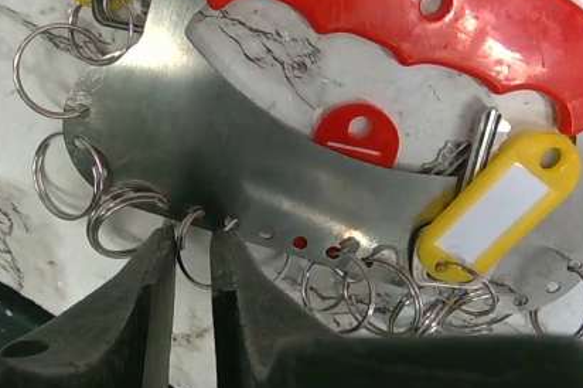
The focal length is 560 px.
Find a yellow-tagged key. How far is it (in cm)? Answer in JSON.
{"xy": [532, 174], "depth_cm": 14.1}
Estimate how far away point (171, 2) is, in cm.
13.3
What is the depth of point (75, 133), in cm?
14.8
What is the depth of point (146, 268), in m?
0.111
